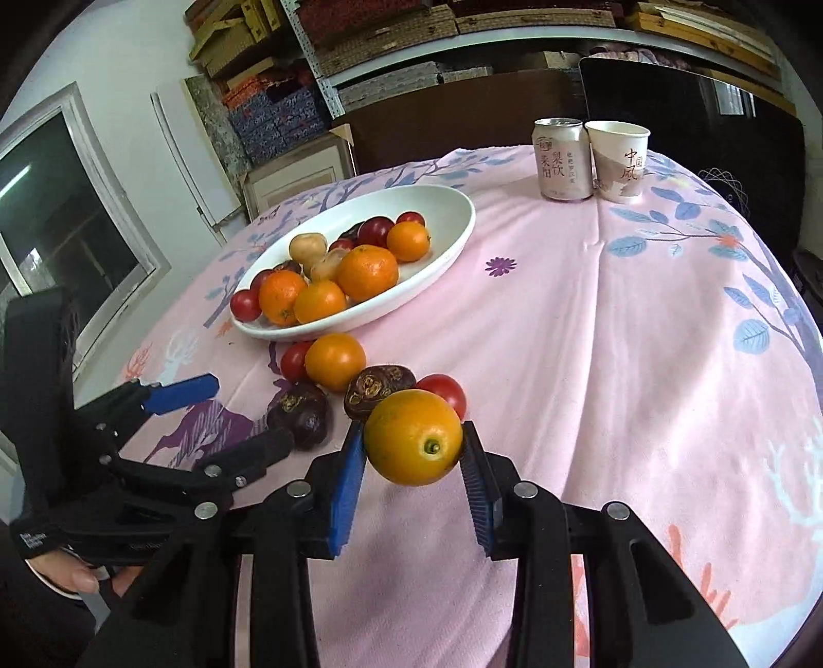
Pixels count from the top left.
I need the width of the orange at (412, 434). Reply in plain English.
3 cm
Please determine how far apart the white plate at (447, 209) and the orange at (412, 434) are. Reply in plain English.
Around 26 cm, point to point.
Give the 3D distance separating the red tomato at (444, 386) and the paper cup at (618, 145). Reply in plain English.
About 29 cm apart.
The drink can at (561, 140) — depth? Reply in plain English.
It's 24 cm away.
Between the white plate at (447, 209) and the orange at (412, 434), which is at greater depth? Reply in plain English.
The white plate sits farther back.
